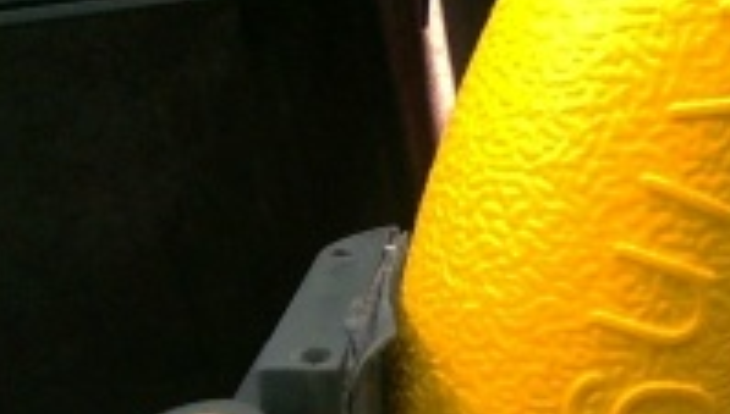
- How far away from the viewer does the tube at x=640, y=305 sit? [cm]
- 6.5cm, roughly.
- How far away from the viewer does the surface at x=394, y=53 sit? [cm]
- 136.3cm, roughly.
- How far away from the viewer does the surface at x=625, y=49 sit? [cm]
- 6.3cm, roughly.
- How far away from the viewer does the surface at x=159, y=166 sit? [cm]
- 111.4cm, roughly.
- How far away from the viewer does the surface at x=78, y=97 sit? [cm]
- 105.7cm, roughly.
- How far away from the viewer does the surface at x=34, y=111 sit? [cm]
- 103.4cm, roughly.
